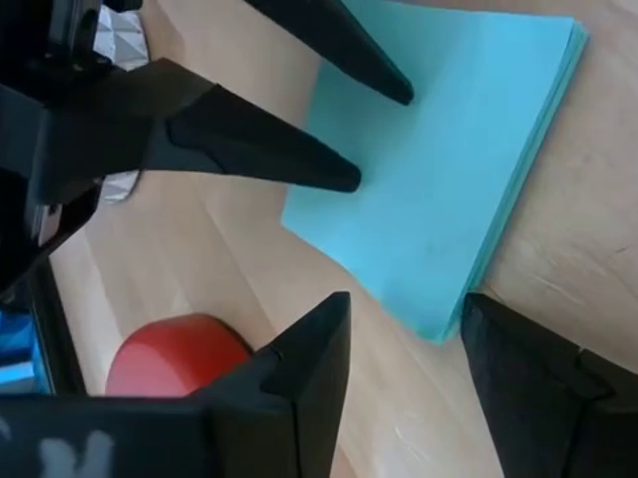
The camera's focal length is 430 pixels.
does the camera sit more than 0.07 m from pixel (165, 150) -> yep
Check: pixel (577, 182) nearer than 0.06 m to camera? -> nope
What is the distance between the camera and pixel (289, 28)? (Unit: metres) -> 0.103 m
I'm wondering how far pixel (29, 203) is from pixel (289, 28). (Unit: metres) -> 0.081 m
